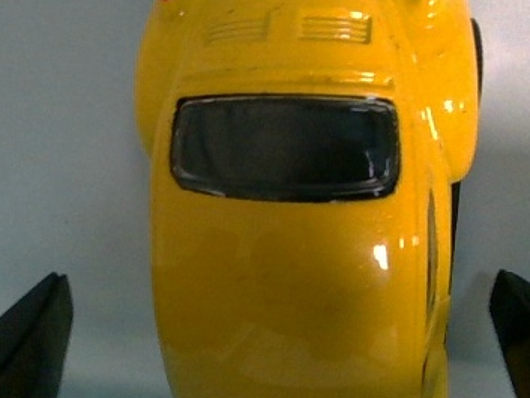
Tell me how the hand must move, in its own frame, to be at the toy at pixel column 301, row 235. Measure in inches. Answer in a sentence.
Along the gripper's own axes, the toy at pixel column 301, row 235 is offset from the fingertips by 0.0 in to the right, 1.1 in up and 1.0 in back.
